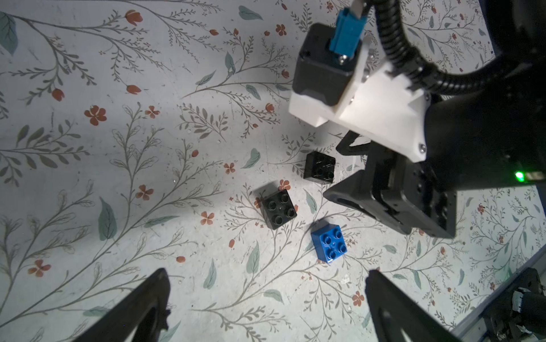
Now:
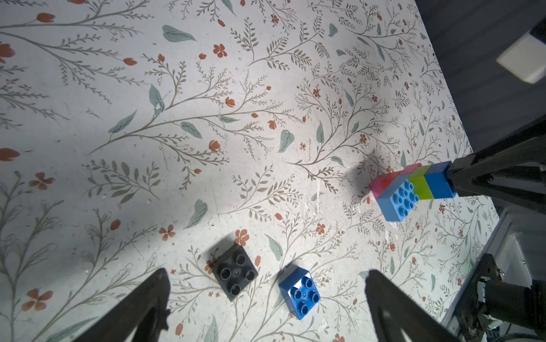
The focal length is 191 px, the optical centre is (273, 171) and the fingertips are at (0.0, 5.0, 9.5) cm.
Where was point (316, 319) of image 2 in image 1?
[340, 272]
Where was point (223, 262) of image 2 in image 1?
[270, 198]
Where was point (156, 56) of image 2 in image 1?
[232, 30]
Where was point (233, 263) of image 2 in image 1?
[279, 200]
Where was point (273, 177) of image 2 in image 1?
[314, 143]
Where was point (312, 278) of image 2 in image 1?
[341, 233]
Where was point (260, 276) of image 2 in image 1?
[295, 221]
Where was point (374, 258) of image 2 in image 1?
[401, 236]
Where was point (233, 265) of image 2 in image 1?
[278, 201]
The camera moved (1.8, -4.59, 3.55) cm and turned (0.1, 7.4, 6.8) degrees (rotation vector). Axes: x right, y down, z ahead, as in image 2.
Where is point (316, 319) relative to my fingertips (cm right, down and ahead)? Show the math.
Same point in image 1: (340, 272)
Lens distortion: small
With the camera's turn undone = (340, 272) rotated by (-0.1, -7.4, -6.8) degrees = (324, 262)
Shift in y = 262 - 319 = -57 px
Pixels from centre = 262 - 171 = 91 px
Depth = (focal length * move down - pixels from centre * move ahead) / shift = (191 * (-4.59) - 91 * 3.55) / (-57) = (-876.69 - 323.05) / (-57) = -1199.74 / (-57) = 21.0 cm
Right of the camera ~ 4.8 cm
Down from the camera ~ 15.2 cm
Offset = (right, down, depth) - fingertips = (4.8, 15.2, 21.0) - (0.0, 5.0, 9.5) = (4.8, 10.2, 11.5) cm
Is that point where the fingertips would close? no
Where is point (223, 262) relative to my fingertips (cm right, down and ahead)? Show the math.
Same point in image 1: (270, 198)
Lens distortion: small
With the camera's turn undone = (270, 198) rotated by (-0.1, -7.4, -6.8) degrees = (248, 200)
Shift in y = 200 - 262 = -62 px
Pixels from centre = 200 - 171 = 29 px
Depth = (focal length * move down - pixels from centre * move ahead) / shift = (191 * (-4.59) - 29 * 3.55) / (-62) = (-876.69 - 102.95) / (-62) = -979.64 / (-62) = 15.8 cm
Right of the camera ~ -4.1 cm
Down from the camera ~ 7.0 cm
Offset = (right, down, depth) - fingertips = (-4.1, 7.0, 15.8) - (0.0, 5.0, 9.5) = (-4.1, 2.0, 6.3) cm
Is that point where the fingertips would close? no
